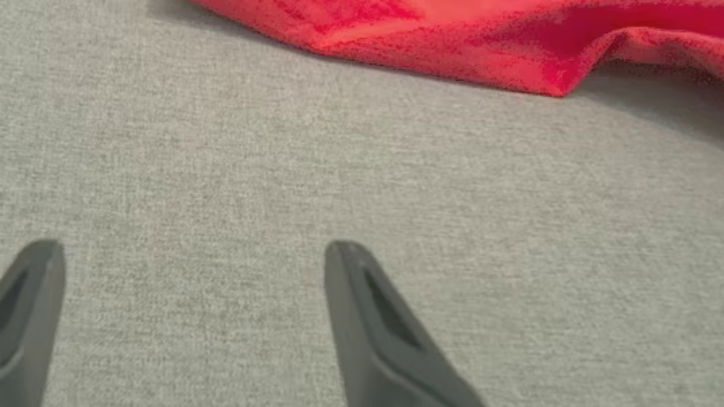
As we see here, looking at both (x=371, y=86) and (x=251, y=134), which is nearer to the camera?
(x=251, y=134)

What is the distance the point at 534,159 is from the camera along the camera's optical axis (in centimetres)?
26.2

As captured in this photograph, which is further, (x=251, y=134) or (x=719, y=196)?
(x=719, y=196)

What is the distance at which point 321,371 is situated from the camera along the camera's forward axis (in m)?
0.170

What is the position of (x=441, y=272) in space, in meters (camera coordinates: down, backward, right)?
(0.020, -0.206, 0.022)

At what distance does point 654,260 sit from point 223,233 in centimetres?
14.0

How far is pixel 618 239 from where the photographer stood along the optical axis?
0.242 meters

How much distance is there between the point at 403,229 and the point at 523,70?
11.1cm

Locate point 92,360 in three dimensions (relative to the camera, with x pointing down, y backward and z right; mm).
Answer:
(38, -149, -64)

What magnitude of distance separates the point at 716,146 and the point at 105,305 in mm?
255

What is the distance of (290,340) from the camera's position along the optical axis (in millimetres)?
173

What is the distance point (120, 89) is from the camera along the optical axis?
0.222 meters

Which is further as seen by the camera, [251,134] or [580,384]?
[251,134]

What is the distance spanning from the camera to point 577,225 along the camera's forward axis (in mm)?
241

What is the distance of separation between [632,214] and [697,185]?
0.139 ft

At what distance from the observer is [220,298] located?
17.4 centimetres

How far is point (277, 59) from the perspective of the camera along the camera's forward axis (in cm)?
26.5

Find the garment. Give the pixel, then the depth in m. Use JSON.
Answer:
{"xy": [460, 3], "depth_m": 0.282}
